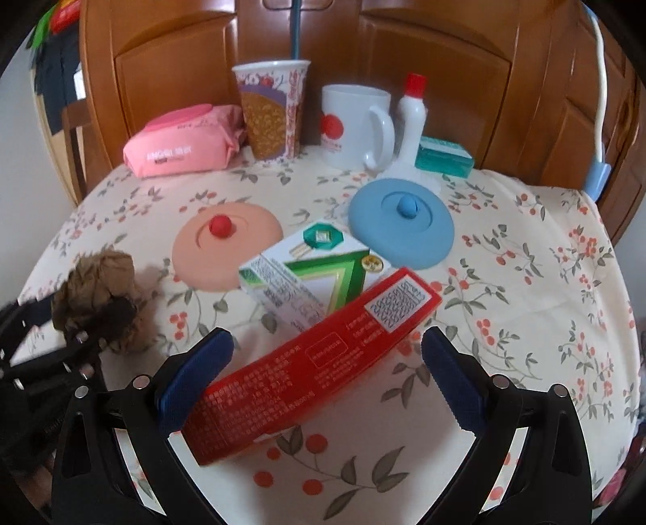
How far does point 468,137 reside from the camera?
301mm

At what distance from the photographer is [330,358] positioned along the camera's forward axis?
0.323 feet

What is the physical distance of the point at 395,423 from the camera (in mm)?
112

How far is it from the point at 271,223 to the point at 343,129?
0.14 m

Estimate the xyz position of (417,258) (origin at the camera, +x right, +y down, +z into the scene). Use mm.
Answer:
(73, -4, 179)

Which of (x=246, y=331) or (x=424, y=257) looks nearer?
(x=246, y=331)

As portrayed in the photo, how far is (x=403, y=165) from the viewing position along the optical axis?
0.27 meters

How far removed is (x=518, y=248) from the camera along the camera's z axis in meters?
0.21

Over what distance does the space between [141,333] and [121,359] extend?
0.03 metres

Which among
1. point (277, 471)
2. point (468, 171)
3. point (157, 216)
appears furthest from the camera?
point (468, 171)

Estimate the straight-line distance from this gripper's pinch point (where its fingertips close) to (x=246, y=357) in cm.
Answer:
5.0

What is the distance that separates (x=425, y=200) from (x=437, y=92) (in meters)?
0.20

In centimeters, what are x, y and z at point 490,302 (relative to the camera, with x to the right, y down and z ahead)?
(13.6, 3.1, 16.4)

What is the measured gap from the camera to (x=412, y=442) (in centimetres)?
10.4

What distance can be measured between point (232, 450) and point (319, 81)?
1.188ft

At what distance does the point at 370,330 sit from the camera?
108 millimetres

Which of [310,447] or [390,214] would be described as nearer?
[310,447]

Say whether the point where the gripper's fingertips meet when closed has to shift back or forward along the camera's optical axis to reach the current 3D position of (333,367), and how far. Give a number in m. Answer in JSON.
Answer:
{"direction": "back", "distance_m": 0.033}

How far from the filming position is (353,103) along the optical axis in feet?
0.72

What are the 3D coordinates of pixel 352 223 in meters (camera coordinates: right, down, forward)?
(0.025, -0.033, 0.198)

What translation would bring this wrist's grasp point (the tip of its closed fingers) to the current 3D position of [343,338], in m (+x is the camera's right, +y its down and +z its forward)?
(0.009, -0.004, -0.024)

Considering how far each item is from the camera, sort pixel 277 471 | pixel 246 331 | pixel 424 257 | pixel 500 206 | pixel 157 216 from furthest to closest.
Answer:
pixel 500 206 > pixel 157 216 > pixel 424 257 > pixel 246 331 > pixel 277 471

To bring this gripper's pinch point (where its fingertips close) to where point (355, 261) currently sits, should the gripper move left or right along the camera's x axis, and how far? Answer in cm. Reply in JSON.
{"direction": "right", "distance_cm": 2.1}

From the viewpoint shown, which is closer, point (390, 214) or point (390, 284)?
point (390, 284)

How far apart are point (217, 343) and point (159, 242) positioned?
15.5 centimetres

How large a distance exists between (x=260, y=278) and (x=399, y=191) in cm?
14.2

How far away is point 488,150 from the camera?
1.013 ft
